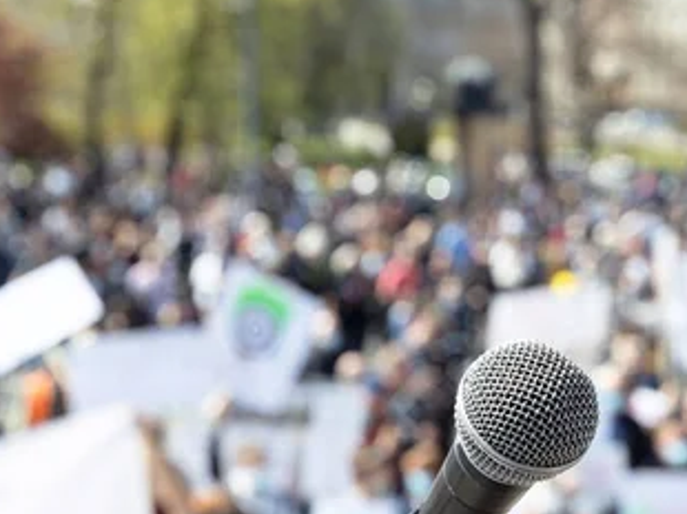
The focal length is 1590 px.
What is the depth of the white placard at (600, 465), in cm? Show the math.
Edge pixels: (565, 474), (623, 474)
Real span ≈ 28.4 cm
Span in the image = 623 - 565 = 58 px
Depth = focal length · real span / span in the image = 1590 · 28.4 / 58 = 778.6 cm
